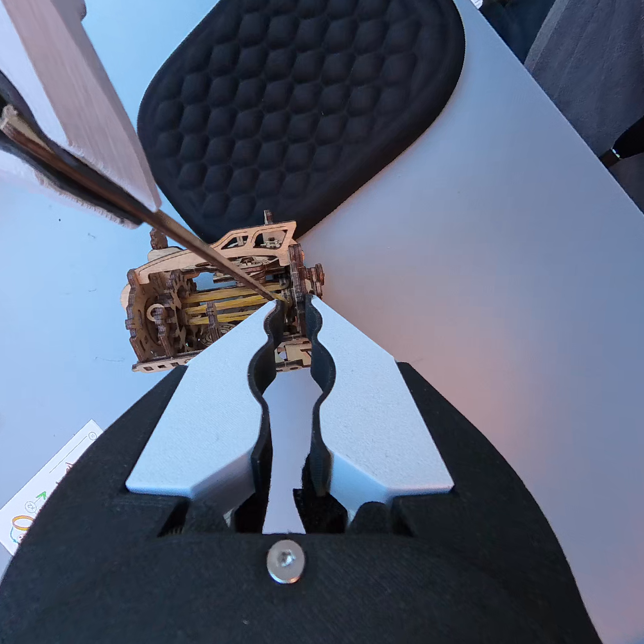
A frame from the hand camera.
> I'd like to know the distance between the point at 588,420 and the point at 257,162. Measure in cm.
24.4 centimeters
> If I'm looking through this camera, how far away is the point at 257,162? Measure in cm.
18.9 centimeters
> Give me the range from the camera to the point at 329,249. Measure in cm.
20.8 centimeters
